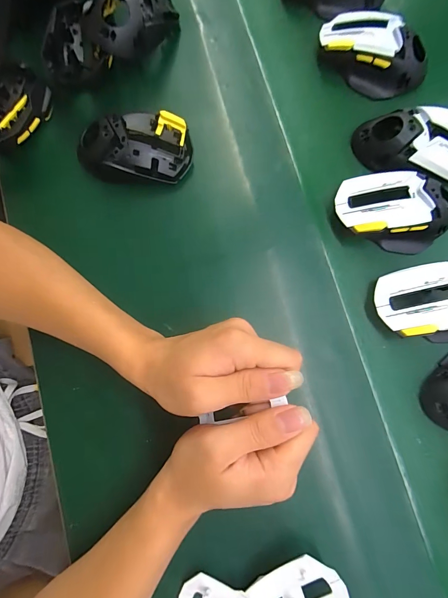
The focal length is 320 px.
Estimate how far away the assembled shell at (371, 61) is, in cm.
34.4
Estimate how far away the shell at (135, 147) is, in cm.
32.6
